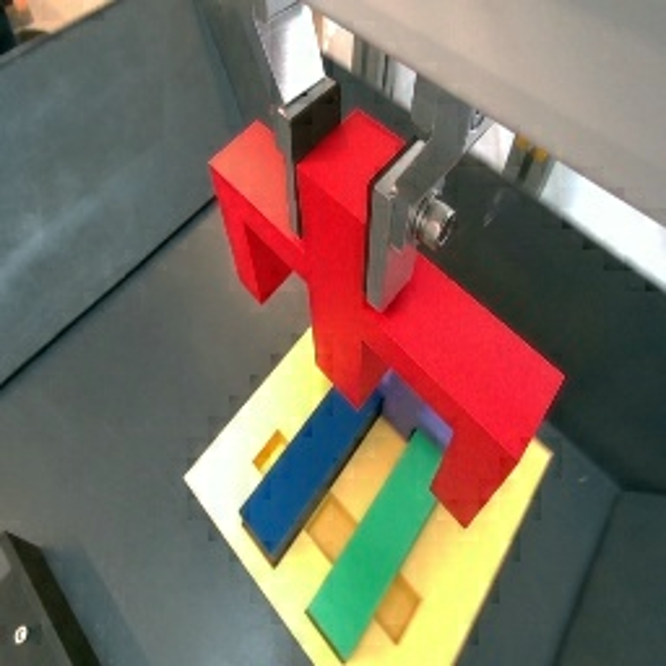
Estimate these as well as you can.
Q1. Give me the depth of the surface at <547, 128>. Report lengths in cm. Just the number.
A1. 6.4

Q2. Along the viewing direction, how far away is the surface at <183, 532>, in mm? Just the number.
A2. 380

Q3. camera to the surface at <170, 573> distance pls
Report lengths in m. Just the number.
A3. 0.365

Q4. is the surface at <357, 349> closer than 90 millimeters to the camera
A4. No.

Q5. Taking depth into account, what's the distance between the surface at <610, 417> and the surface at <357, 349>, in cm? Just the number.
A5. 32.0

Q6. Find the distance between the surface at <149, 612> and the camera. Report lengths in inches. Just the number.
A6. 13.9

